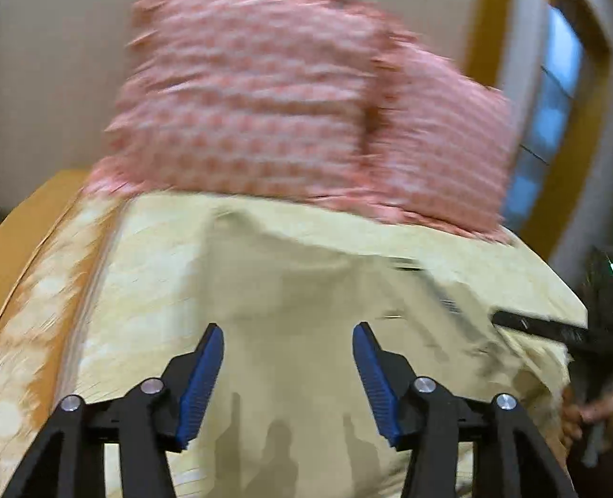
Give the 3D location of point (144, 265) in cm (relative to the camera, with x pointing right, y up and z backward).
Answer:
(-16.6, -1.6, -26.8)

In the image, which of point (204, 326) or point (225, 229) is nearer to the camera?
point (204, 326)

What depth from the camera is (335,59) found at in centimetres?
43.2

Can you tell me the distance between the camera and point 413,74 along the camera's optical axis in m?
0.49

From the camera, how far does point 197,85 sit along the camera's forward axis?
0.37 metres

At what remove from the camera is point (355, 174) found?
523 millimetres

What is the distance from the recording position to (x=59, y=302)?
19.2 cm

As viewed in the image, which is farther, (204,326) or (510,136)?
(510,136)

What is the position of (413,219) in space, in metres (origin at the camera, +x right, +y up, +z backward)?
(0.208, 0.059, -0.542)

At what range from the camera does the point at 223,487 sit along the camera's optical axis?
0.12 meters

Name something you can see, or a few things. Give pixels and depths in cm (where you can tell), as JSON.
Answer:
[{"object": "bedspread", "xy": [138, 280], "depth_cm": 24.8}, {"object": "pale wall", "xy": [29, 67]}, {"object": "khaki cotton pants", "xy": [290, 322], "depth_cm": 24.3}]

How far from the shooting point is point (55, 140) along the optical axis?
0.40 meters

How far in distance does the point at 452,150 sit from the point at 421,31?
30.7 cm

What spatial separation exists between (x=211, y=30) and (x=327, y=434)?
0.53 m

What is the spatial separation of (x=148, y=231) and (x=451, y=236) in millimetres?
535

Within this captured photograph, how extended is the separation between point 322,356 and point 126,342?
158 millimetres

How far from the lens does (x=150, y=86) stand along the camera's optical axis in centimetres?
36.3
